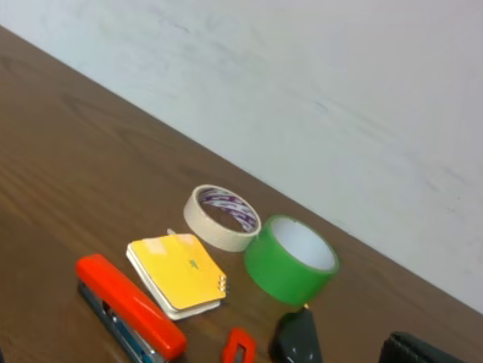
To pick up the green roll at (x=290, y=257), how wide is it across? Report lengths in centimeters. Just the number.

8.1

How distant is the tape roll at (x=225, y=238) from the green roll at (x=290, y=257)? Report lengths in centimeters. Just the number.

7.5

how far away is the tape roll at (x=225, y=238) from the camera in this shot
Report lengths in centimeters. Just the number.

42.7

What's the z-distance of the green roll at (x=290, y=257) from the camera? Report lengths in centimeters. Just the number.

38.3

